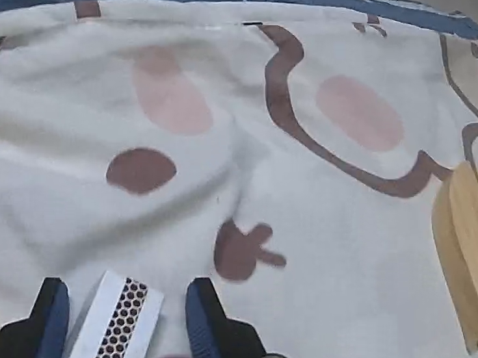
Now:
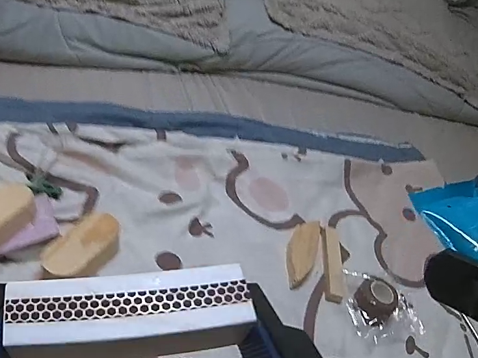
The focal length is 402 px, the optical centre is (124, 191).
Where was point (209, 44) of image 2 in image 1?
out of view
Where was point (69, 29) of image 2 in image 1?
out of view
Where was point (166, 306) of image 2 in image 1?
out of view
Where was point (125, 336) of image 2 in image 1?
out of view
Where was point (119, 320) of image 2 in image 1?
out of view
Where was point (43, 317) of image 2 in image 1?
out of view
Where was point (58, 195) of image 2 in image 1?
out of view
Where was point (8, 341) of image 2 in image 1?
out of view
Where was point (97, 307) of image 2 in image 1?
out of view
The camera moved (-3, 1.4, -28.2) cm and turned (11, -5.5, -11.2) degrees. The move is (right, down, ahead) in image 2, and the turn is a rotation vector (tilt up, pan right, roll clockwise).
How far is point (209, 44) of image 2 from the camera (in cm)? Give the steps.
Match in image 1: out of view, so can't triangulate
Estimated depth ≈ 71.6 cm
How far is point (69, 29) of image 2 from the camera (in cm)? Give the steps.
Match in image 1: out of view, so can't triangulate
Estimated depth ≈ 68.6 cm
